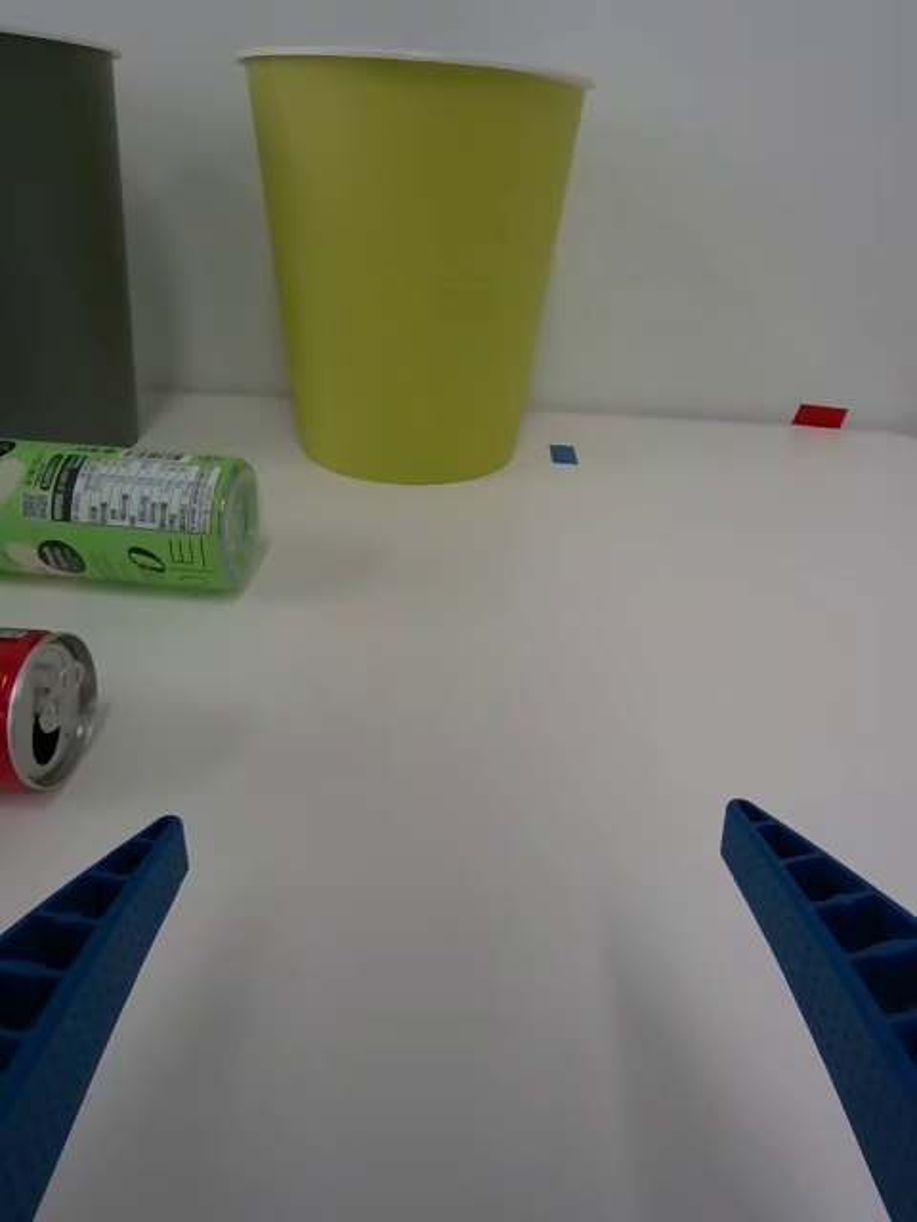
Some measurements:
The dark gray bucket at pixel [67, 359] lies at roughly 45.0 cm from the camera.
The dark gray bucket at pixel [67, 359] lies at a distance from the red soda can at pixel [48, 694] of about 29.0 cm.
